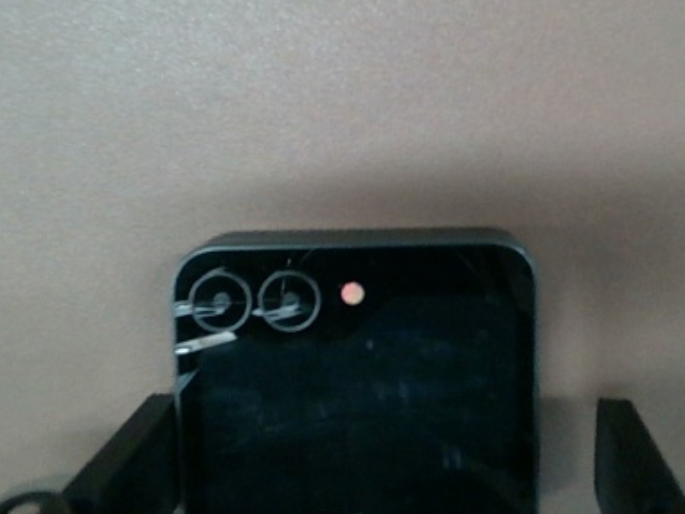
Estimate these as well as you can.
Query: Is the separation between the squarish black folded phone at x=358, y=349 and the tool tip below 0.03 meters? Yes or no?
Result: No
